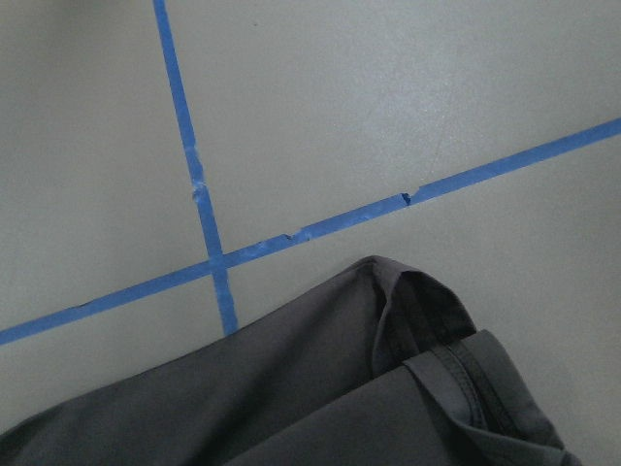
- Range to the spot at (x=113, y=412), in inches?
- 10.3 inches or so.
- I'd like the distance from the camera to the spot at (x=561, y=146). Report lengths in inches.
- The depth is 10.9 inches.
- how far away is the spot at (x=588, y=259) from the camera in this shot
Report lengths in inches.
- I'd say 9.8 inches.
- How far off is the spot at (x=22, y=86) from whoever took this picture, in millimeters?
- The camera is 383 millimeters from the spot at (x=22, y=86).
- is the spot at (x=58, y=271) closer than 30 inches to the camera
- yes
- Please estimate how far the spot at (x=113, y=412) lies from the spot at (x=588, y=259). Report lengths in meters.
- Estimated: 0.285 meters.
